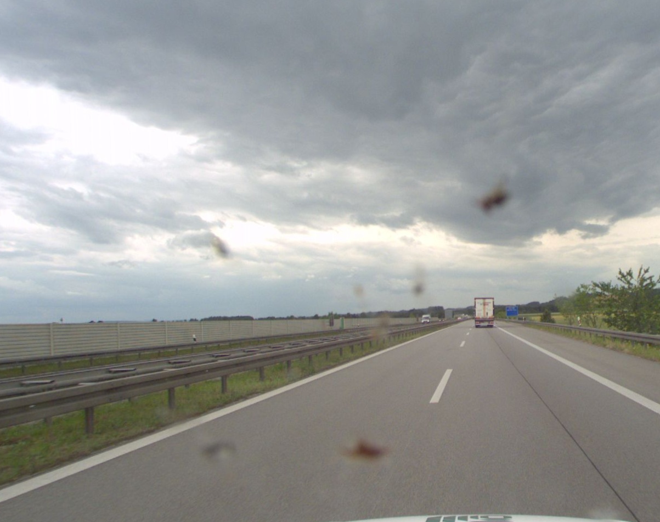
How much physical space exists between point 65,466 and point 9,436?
281cm

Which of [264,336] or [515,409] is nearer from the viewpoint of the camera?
[515,409]

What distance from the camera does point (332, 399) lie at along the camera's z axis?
33.1 ft

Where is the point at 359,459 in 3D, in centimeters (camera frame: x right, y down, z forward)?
(33, 208, 560)

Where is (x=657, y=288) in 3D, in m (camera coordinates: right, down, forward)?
(22.16, 1.61, 32.11)

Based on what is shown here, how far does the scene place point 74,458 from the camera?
22.6 ft

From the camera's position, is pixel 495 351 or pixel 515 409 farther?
pixel 495 351

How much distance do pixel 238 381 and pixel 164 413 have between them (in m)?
4.37

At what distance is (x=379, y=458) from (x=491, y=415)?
2.65 m

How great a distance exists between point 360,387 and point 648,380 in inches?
256

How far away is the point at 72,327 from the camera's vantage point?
3090cm

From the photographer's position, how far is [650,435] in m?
5.69

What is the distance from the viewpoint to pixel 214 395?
1157 cm

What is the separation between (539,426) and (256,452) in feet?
11.8

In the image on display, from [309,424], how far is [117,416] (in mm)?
3163

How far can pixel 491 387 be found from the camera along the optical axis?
34.7 feet

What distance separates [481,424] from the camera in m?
7.02

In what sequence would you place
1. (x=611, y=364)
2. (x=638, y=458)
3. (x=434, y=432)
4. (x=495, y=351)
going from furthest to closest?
(x=495, y=351), (x=611, y=364), (x=434, y=432), (x=638, y=458)

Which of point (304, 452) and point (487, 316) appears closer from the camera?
point (304, 452)

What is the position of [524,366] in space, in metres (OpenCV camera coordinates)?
(5.71, 3.04, 14.67)

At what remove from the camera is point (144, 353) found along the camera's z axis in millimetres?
36351

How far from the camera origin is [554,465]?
15.7ft

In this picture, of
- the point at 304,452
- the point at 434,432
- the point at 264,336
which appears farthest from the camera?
the point at 264,336
